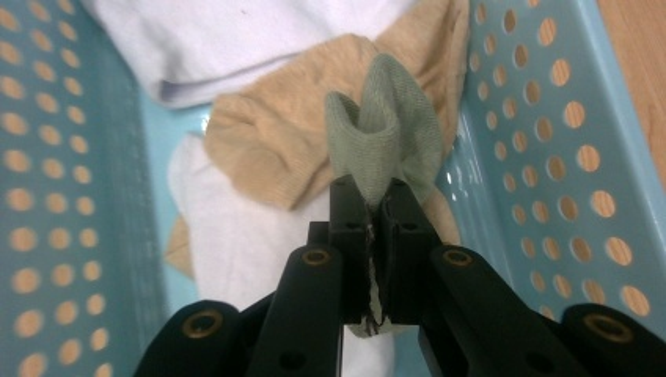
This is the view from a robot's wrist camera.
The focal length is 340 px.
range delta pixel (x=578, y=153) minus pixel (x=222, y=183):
-0.047m
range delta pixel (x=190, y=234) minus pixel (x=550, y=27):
0.043m
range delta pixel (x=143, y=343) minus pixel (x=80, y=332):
0.026m
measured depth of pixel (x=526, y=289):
0.157m
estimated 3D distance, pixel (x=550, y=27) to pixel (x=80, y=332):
0.213m
